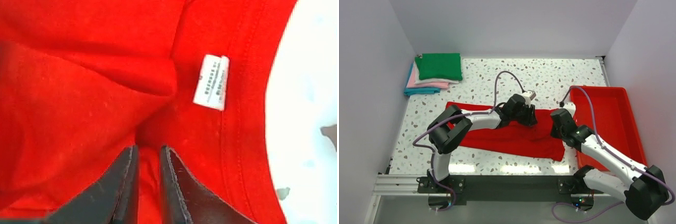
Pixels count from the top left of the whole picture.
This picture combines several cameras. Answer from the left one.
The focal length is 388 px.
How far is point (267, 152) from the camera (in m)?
0.216
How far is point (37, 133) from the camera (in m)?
0.205
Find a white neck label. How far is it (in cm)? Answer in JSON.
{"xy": [211, 82], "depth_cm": 19.3}
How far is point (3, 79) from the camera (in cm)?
20.6
